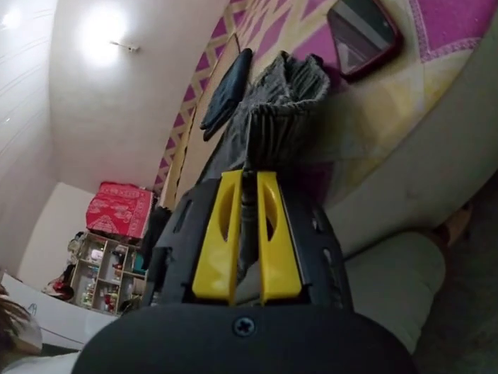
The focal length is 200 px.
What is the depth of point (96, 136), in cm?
251.9
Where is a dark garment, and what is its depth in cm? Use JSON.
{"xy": [228, 95], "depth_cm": 61.5}
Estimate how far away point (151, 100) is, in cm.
228.3
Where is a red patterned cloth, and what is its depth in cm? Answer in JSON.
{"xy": [114, 208], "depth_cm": 296.7}
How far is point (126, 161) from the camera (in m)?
2.932
